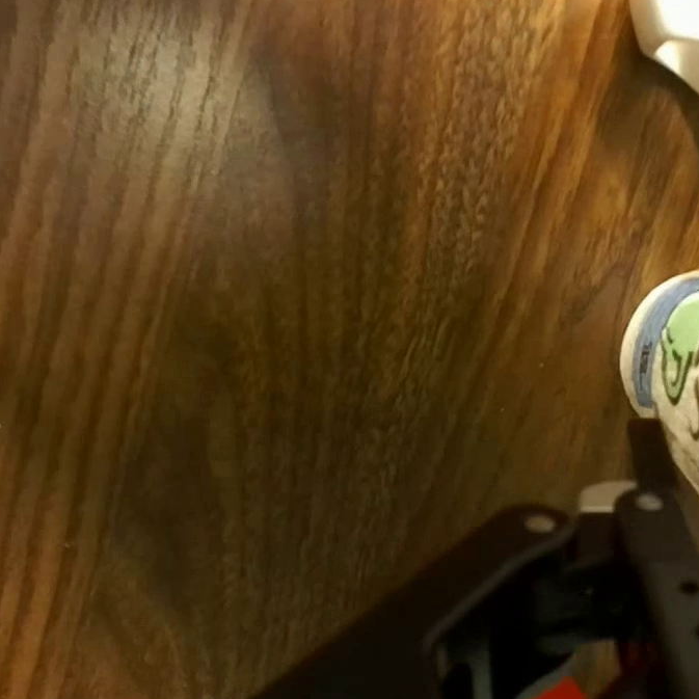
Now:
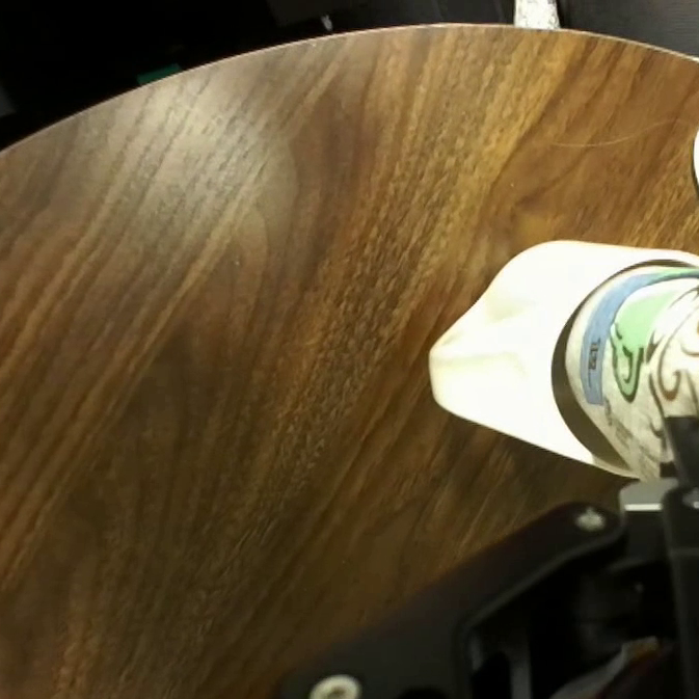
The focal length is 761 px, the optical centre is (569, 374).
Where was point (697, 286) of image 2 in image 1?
moved
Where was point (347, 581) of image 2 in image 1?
[548, 395]
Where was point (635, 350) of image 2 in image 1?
moved
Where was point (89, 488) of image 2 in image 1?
[195, 313]
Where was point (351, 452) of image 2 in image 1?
[521, 214]
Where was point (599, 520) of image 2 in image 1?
on the gripper
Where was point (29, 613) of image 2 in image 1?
[162, 495]
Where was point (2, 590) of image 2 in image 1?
[120, 470]
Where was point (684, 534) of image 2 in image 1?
on the gripper
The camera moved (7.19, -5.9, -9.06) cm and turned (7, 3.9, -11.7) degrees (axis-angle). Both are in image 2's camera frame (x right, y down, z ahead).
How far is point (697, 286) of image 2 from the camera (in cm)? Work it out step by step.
Match in image 1: it moved, so can't triangulate
Depth ≈ 21.4 cm
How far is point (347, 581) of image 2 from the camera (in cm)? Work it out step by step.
Match in image 1: (548, 395)
Lens distortion: small
Without the rotation = (548, 395) rotated by (-7, -3.9, 11.7) degrees = (482, 478)
Parallax in x = 482 - 347 = 135 px
Pixels from centre = 482 - 569 = -87 px
Depth = (focal length * move right - pixels from centre * move ahead) / parallax = (761 * 7.19 - (-87) * (-9.06)) / 135 = (5471.59 - 788.22) / 135 = 4683.37 / 135 = 34.7 cm
